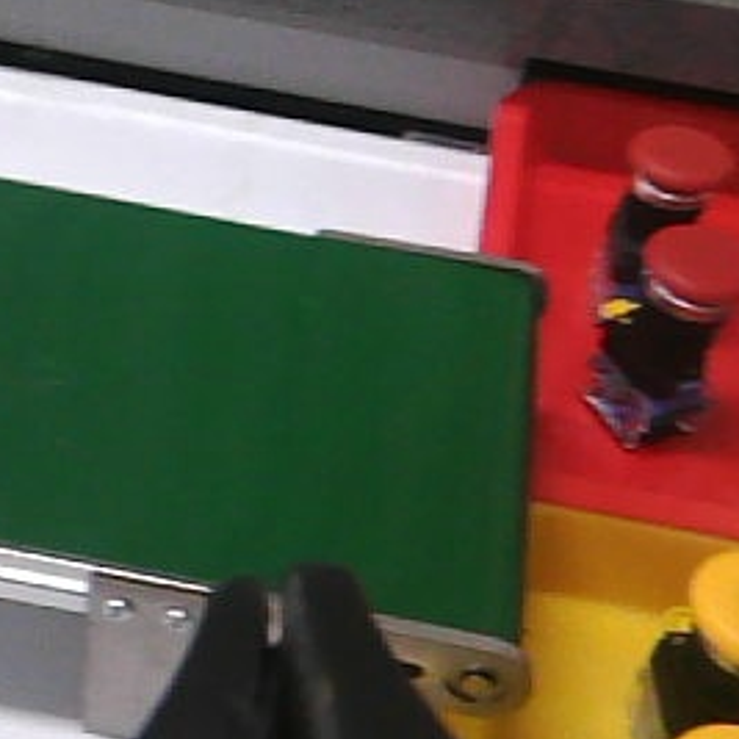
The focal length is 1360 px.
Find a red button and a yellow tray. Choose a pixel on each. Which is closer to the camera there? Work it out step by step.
Red button: at (673, 159), depth ≈ 49.2 cm
Yellow tray: at (604, 577), depth ≈ 43.1 cm
Compare the depths: 43.1 < 49.2
Closer: yellow tray
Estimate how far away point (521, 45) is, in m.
0.579
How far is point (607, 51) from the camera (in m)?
0.572
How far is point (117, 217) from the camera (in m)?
0.453
